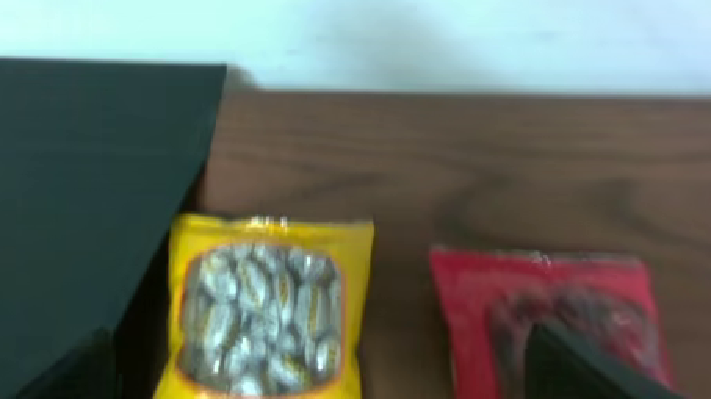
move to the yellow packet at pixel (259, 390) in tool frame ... left: 2.4 centimeters, down: 10.8 centimeters, forward: 9.3 centimeters
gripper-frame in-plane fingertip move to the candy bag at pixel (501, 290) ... right: 9.1 centimeters, down: 8.0 centimeters
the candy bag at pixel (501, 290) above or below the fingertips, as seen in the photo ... above
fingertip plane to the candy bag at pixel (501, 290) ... 12.9 centimeters
